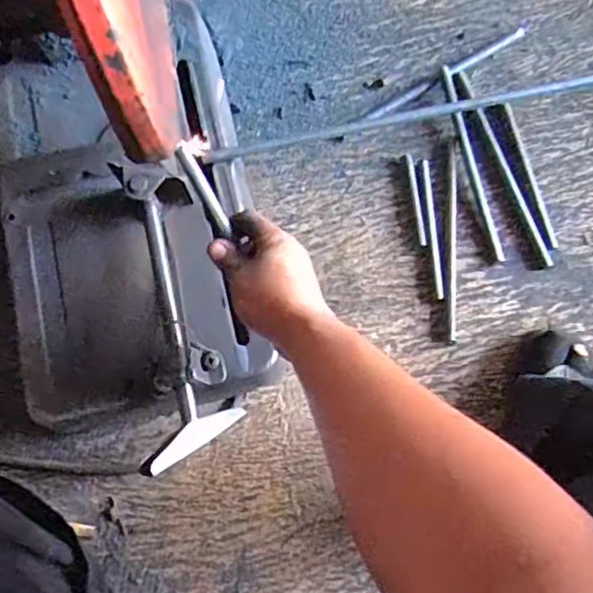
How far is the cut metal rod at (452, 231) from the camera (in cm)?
68.9
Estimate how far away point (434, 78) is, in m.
0.733
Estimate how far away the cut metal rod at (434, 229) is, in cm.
69.2
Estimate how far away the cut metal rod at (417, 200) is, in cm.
70.2
